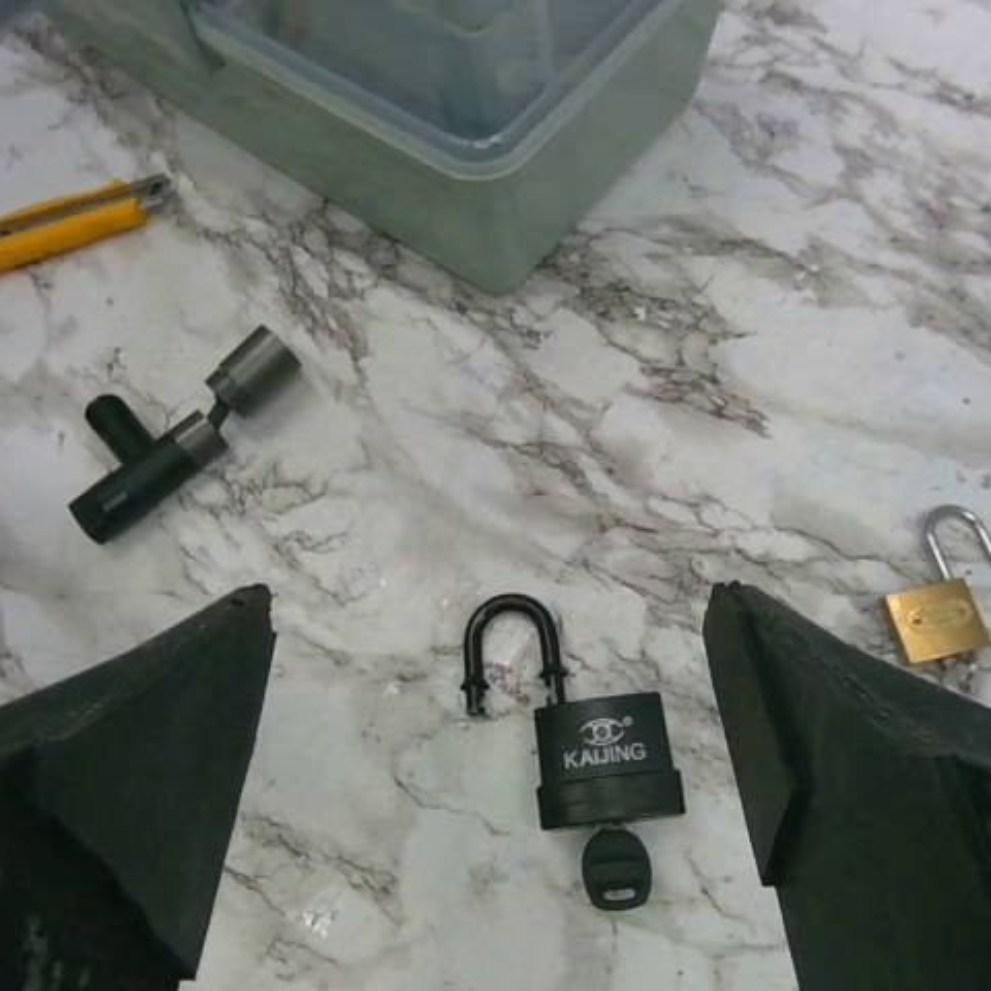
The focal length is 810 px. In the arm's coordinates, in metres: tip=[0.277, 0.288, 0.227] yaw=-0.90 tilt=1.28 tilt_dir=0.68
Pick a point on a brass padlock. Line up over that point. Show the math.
Brass padlock: at (936, 620)
Where the gripper would land: (544, 742)
Offset right in the picture ≈ 0.167 m
Offset up in the picture ≈ 0.048 m
Picture right, in the arm's axes = (cos(yaw), sin(yaw)) = (cos(-0.90), sin(-0.90)) = (0.622, -0.783)
Picture up, in the arm's axes = (-sin(yaw), cos(yaw)) = (0.783, 0.622)
Move = offset right × picture right + offset up × picture up = 0.167 × (0.622, -0.783) + 0.048 × (0.783, 0.622) = (0.141, -0.101) m
New position = tip + move = (0.277, 0.288) + (0.141, -0.101) = (0.418, 0.187) m
Length of the move = √(0.141² + (-0.101)²) = 0.173 m
Lined up before the move (within 0.02 m)? 0.173 ≥ 0.02, so no
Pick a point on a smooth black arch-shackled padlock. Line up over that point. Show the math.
Smooth black arch-shackled padlock: at (601, 748)
Where the gripper would land: (544, 742)
Offset right in the picture ≈ 0.023 m
Offset up in the picture ≈ -0.004 m
Picture right, in the arm's axes = (cos(yaw), sin(yaw)) = (cos(-0.90), sin(-0.90)) = (0.622, -0.783)
Picture up, in the arm's axes = (-sin(yaw), cos(yaw)) = (0.783, 0.622)
Move = offset right × picture right + offset up × picture up = 0.023 × (0.622, -0.783) + (-0.004) × (0.783, 0.622) = (0.011, -0.020) m
New position = tip + move = (0.277, 0.288) + (0.011, -0.020) = (0.288, 0.268) m
Length of the move = √(0.011² + (-0.020)²) = 0.023 m
Lined up before the move (within 0.02 m)? 0.023 ≥ 0.02, so no
